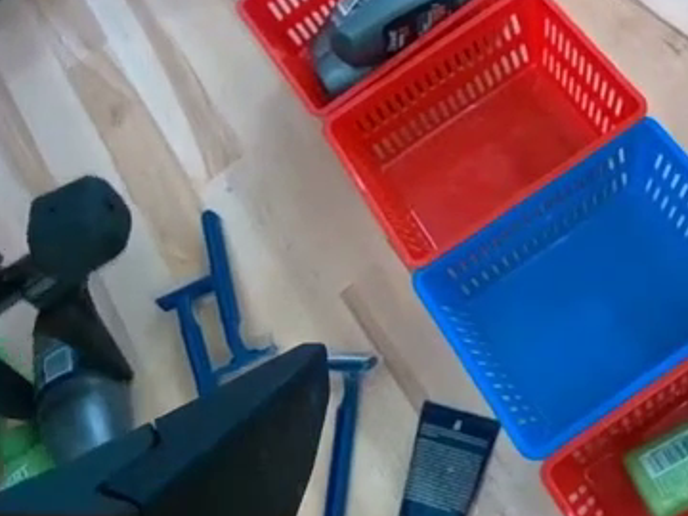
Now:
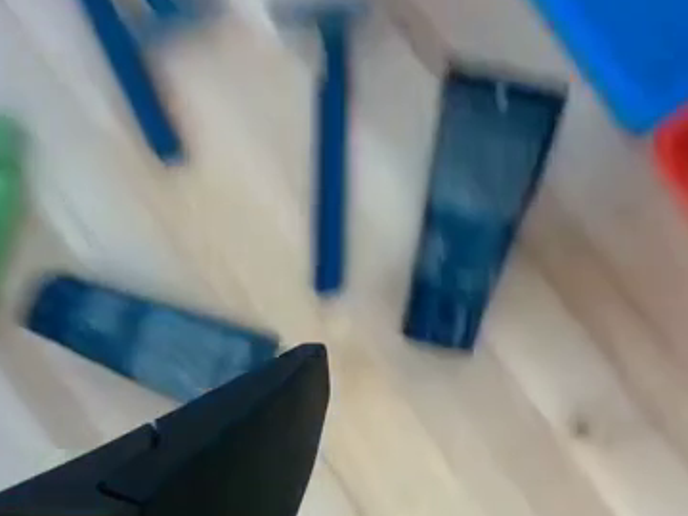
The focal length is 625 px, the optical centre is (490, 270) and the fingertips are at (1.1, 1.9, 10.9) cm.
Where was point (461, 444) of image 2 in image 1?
out of view
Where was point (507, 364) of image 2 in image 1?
out of view
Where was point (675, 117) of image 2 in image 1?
[560, 452]
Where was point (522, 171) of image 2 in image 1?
[468, 478]
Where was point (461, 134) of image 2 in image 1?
[430, 453]
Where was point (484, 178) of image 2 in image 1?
[443, 481]
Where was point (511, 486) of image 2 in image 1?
out of view
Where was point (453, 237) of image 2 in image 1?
out of view
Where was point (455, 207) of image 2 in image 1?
[422, 501]
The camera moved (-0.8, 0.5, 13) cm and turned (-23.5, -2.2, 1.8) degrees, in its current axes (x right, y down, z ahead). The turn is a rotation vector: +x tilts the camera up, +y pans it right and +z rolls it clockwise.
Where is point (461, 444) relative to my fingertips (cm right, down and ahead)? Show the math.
In image 1: out of view, so can't triangulate
Depth: about 24.1 cm
Right of the camera = (x - centre x) * depth / focal length = (461 - 490) * 24.1 / 625 = -1.1 cm
Down from the camera = (y - centre y) * depth / focal length = (444 - 270) * 24.1 / 625 = 6.7 cm
From the fingertips = (right, down, depth) - fingertips = (-1.1, 6.7, 24.1) - (1.1, 1.9, 10.9) = (-2.2, 4.8, 13.2) cm
Between the fingers? no
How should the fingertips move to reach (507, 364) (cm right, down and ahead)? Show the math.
In image 1: out of view, so can't triangulate
Depth: about 23.9 cm
Right of the camera = (x - centre x) * depth / focal length = (507 - 490) * 23.9 / 625 = 0.7 cm
Down from the camera = (y - centre y) * depth / focal length = (364 - 270) * 23.9 / 625 = 3.6 cm
From the fingertips = (right, down, depth) - fingertips = (0.7, 3.6, 23.9) - (1.1, 1.9, 10.9) = (-0.4, 1.7, 13.0) cm
Between the fingers? no
